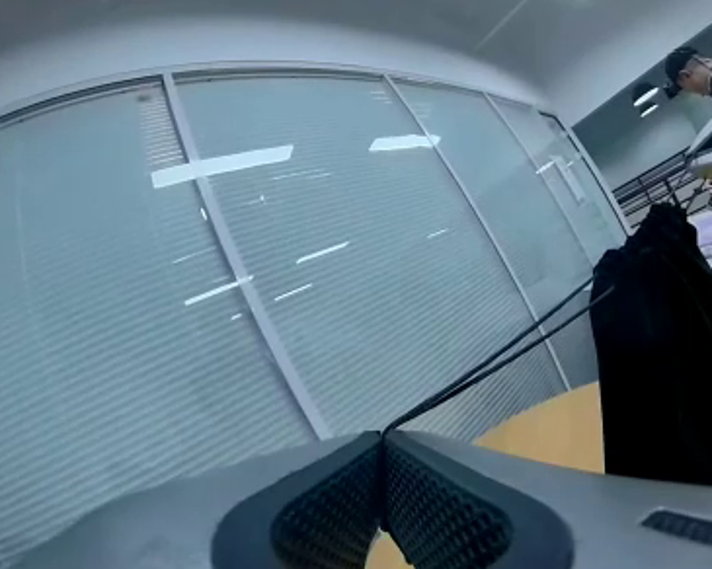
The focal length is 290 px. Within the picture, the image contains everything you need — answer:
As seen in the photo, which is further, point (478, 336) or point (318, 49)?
point (318, 49)

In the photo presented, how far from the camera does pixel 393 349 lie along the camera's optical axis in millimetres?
892

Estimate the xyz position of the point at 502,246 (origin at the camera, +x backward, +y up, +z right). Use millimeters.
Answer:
(-1327, 187, 708)

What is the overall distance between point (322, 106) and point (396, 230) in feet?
2.07

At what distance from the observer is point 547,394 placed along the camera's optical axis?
113.9 centimetres

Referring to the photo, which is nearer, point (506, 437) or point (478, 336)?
point (506, 437)

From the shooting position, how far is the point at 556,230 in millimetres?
1704

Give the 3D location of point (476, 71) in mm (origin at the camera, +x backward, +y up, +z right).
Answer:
(-2159, 1905, 1045)

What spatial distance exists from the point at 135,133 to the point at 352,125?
2.673ft

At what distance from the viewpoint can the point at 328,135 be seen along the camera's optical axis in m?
1.09

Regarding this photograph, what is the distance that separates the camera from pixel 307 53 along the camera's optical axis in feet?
4.03

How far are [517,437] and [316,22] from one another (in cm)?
215.9

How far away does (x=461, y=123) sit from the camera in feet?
5.29

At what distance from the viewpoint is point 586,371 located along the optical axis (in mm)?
1341

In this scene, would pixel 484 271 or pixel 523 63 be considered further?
pixel 523 63

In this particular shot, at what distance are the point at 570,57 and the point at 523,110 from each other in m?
1.50

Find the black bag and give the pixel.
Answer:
[670, 359]

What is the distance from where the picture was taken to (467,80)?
6.385 ft
